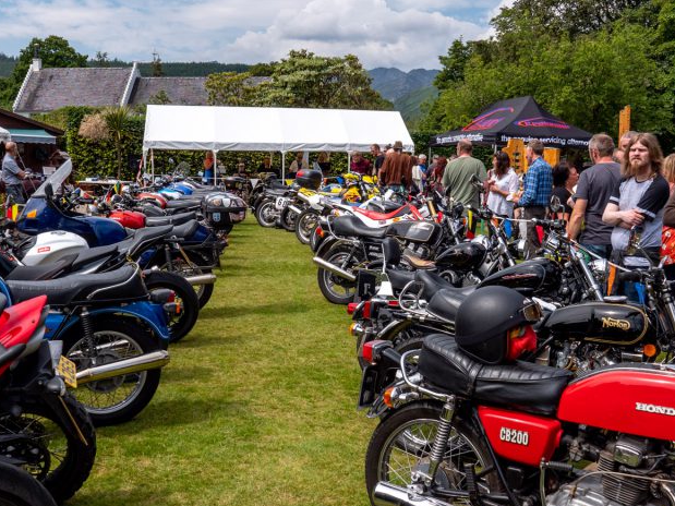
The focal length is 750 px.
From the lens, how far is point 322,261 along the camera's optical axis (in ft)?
25.5

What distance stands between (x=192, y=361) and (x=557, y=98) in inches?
709

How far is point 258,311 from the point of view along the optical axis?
794cm

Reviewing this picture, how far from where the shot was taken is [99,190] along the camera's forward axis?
54.2ft

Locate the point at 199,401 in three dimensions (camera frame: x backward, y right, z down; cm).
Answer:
(-515, -94, 101)

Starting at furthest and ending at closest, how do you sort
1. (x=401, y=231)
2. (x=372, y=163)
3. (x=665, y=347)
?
(x=372, y=163)
(x=401, y=231)
(x=665, y=347)

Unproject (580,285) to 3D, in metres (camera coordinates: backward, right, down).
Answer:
(-4.69, 1.54, 0.20)

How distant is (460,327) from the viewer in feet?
9.53

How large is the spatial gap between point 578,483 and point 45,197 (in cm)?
620

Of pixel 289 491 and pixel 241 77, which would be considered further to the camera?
pixel 241 77

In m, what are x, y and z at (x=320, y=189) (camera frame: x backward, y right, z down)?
(-15.55, -0.35, -1.31)

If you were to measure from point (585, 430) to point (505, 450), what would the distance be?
1.00 ft

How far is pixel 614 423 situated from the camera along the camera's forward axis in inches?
98.7

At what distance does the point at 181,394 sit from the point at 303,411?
92 centimetres

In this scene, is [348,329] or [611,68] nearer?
[348,329]

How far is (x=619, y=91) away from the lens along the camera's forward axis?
21.8 m

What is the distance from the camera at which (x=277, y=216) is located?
52.0ft

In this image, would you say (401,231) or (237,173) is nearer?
(401,231)

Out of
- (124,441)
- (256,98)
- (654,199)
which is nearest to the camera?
(124,441)

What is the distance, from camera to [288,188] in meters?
16.1

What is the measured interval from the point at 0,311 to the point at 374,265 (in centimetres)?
534

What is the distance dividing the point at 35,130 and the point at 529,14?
2516cm

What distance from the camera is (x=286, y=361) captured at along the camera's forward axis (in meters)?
6.12
